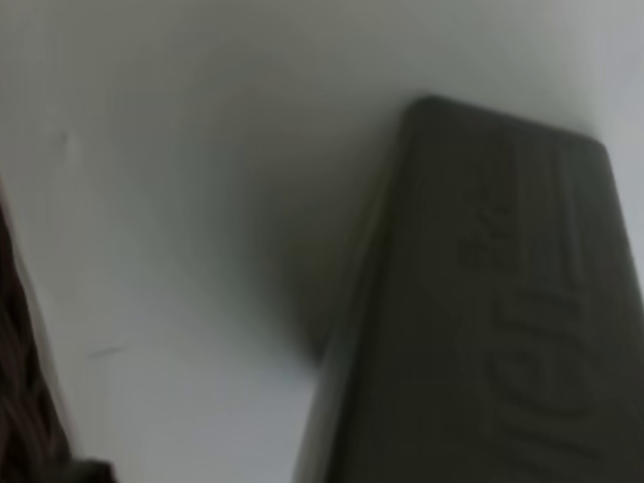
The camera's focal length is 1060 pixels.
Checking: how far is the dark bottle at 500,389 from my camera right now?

approx. 103 mm

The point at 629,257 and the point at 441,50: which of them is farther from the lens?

the point at 441,50

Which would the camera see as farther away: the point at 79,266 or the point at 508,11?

the point at 79,266

